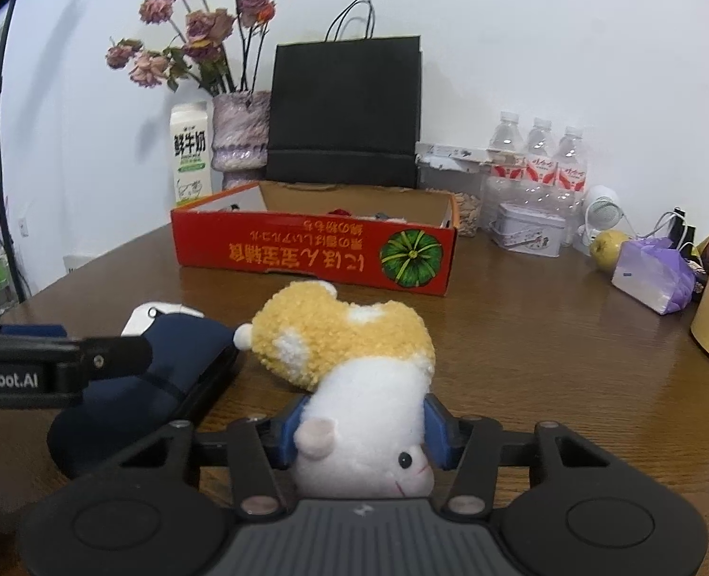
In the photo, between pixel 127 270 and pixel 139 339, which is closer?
pixel 139 339

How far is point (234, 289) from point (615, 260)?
0.511 meters

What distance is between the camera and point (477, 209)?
0.534 meters

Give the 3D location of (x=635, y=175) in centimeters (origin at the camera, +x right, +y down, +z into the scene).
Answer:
(54.7, -23.8, 50.0)

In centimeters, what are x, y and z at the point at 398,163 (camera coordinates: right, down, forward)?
(6.6, -19.4, 51.9)

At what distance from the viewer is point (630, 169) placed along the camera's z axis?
500 mm

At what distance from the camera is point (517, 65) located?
49.5 centimetres

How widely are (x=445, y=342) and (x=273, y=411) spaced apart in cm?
14.3

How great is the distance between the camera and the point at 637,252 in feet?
1.156

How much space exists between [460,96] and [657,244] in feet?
1.363

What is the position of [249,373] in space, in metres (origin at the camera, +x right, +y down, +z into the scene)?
(-0.071, 0.057, 0.226)

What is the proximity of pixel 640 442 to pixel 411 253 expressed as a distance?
0.833 feet

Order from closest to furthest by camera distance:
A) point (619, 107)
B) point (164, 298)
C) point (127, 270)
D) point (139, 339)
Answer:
point (139, 339) < point (164, 298) < point (127, 270) < point (619, 107)

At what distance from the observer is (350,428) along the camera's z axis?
0.346ft

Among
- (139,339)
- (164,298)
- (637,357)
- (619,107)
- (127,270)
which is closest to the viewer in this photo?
(139,339)

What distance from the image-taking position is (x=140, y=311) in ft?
0.852

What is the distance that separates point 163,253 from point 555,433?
51.1cm

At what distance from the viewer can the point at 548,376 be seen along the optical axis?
227 millimetres

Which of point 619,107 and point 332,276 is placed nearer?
point 332,276

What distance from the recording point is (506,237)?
1.623 feet

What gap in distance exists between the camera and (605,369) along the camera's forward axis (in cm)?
23.2

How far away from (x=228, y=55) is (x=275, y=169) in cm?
30.0

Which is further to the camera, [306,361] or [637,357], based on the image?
[637,357]
